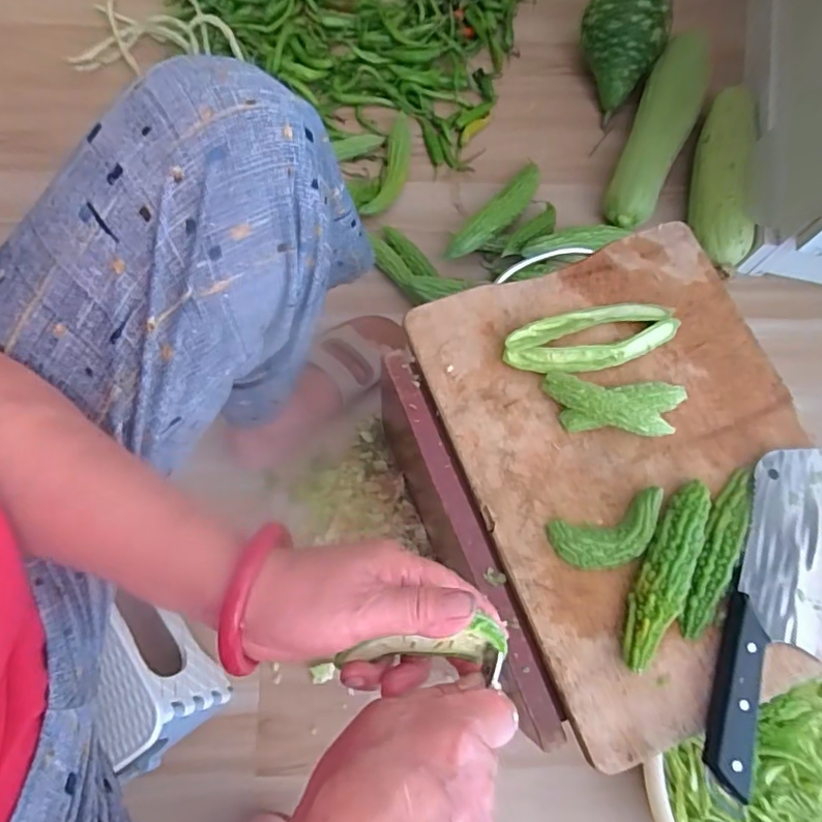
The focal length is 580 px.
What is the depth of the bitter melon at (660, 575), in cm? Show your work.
Endpoints: (701, 481), (630, 669)
Actual size ≈ 15.5 cm
Size in the image = √((701 − 630)² + (669 − 481)²) = 201 px
Distance = focal length × actual size ÷ size in the image = 580 × 15.5 ÷ 201 = 44.7 cm
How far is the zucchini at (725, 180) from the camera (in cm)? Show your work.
Endpoints: (727, 87), (727, 275)
Actual size ≈ 26.2 cm
Size in the image = 275 − 87 = 188 px
Distance = focal length × actual size ÷ size in the image = 580 × 26.2 ÷ 188 = 80.8 cm
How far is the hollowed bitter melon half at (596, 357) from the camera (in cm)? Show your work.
Endpoints: (502, 356), (680, 324)
Actual size ≈ 16.1 cm
Size in the image = √((680 − 502)² + (356 − 324)²) = 181 px
Distance = focal length × actual size ÷ size in the image = 580 × 16.1 ÷ 181 = 51.6 cm
